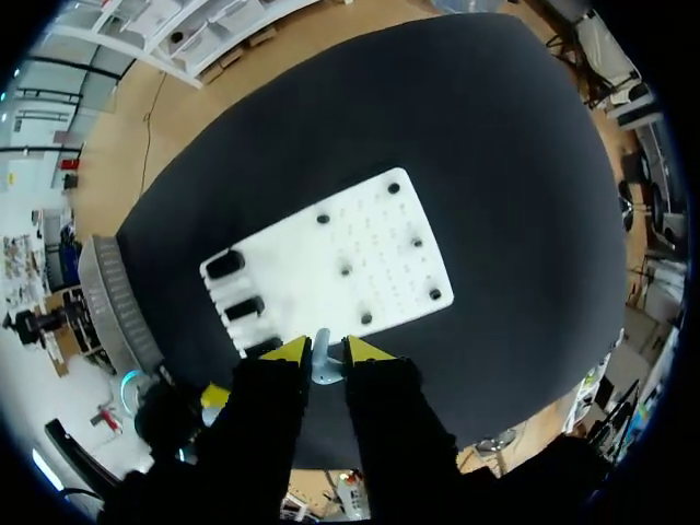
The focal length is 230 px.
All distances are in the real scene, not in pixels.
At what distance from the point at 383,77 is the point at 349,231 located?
0.193 metres

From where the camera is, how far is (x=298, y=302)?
26.6 cm

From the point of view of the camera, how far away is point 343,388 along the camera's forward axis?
28.2cm

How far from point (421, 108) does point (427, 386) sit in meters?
0.345

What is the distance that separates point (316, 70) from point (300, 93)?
4.1 cm

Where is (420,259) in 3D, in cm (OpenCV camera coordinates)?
(8.8, 0.5, 23.0)

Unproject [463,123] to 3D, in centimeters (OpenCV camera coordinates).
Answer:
(14.4, -15.0, 20.1)

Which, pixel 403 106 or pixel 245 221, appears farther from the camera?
pixel 245 221

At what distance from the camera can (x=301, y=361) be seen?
8.1 centimetres

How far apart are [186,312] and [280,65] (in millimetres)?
1331

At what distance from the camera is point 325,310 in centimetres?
26.1

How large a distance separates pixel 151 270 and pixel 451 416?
567 mm

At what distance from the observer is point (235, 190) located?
26.9cm

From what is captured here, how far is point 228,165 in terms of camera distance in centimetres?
26.6

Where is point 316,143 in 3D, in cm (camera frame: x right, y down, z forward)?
(-2.2, -12.5, 23.9)

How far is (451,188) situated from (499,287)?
5.05 inches

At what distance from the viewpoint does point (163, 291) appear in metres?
0.329

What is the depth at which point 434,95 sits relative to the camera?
202 mm

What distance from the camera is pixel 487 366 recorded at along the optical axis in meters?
0.236

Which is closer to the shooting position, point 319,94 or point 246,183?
point 319,94
